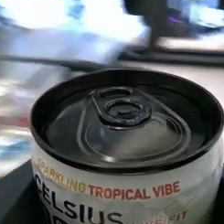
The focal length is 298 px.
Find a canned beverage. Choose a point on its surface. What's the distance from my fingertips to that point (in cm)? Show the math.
Where the fingertips would meet: at (123, 169), depth ≈ 11.0 cm
Canned beverage: at (125, 179), depth ≈ 6.6 cm
Forward = object depth - fingertip depth = 6.6 - 11.0 = -4.4 cm
Right of the fingertips ≈ -0.4 cm
Down from the fingertips ≈ -0.5 cm
Straight-line distance = √(forward² + right² + down²) = √((-4.4)² + (-0.4)² + (-0.5)²) = 4.4 cm
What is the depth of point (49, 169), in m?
0.073
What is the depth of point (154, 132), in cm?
7.8
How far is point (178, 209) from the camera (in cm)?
7.2
